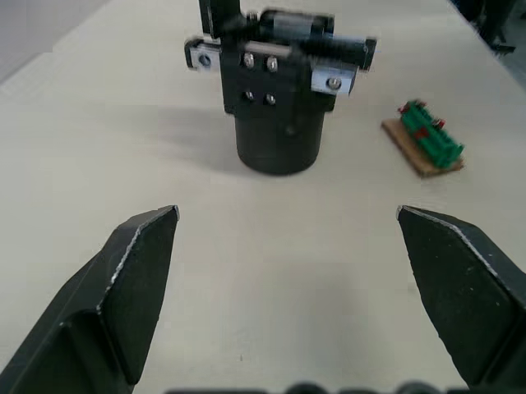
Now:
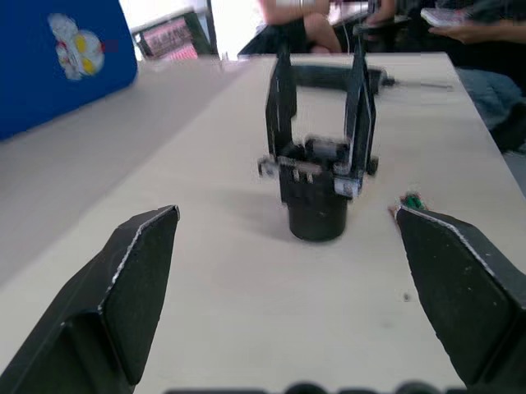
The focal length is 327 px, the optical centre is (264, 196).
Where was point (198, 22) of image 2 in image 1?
out of view
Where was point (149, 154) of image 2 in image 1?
[20, 58]
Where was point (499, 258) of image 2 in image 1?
on the gripper
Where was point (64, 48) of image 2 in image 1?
out of view
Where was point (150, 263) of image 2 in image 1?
on the gripper
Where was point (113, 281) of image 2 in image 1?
on the gripper
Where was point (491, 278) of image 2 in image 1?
on the gripper
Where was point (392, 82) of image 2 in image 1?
out of view
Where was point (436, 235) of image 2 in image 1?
on the gripper
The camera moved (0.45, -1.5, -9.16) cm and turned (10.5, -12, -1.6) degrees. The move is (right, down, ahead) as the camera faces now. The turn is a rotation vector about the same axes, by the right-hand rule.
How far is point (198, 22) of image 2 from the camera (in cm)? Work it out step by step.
Match in image 1: out of view, so can't triangulate
Depth by eye ≈ 119.1 cm
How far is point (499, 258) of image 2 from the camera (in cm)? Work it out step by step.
Match in image 1: it moves with the camera, so can't triangulate
Depth by eye ≈ 6.7 cm
